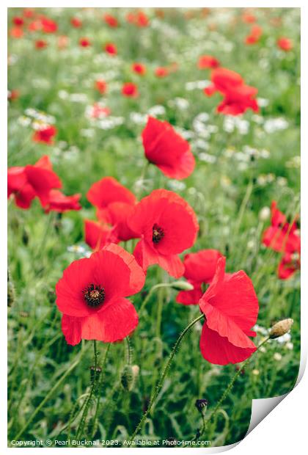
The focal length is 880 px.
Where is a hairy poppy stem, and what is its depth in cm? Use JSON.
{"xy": [164, 374], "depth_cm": 57.2}
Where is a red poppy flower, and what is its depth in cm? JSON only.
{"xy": [228, 317], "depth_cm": 55.8}
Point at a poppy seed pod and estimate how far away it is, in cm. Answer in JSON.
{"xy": [127, 378], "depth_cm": 62.9}
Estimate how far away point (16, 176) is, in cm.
70.3
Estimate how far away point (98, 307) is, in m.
0.566
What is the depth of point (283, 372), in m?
0.782
